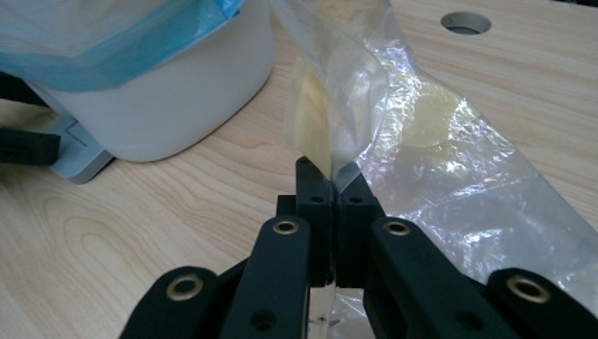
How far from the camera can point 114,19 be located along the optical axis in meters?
0.149

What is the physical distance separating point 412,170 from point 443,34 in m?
0.190

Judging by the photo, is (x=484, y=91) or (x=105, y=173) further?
(x=484, y=91)

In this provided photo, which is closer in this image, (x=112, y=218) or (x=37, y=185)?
(x=112, y=218)

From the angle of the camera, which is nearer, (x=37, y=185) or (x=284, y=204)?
(x=284, y=204)

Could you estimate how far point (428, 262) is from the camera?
0.203 feet

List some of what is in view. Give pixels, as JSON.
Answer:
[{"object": "clear plastic wrapper", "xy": [423, 141]}]

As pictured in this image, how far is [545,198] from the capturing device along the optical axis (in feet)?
0.621

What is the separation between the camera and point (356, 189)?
88 mm

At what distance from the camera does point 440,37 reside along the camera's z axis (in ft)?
1.020

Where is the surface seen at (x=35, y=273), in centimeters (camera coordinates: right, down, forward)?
(-16.2, 6.4, 18.8)

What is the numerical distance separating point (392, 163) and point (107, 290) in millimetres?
193

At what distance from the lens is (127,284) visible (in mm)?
179

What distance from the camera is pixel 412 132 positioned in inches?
8.53

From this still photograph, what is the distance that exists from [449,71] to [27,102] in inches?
15.13

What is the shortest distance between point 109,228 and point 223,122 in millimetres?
113

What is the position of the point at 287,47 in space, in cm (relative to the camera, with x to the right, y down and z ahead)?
(-1.2, -12.8, 32.1)

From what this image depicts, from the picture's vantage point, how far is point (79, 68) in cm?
15.7
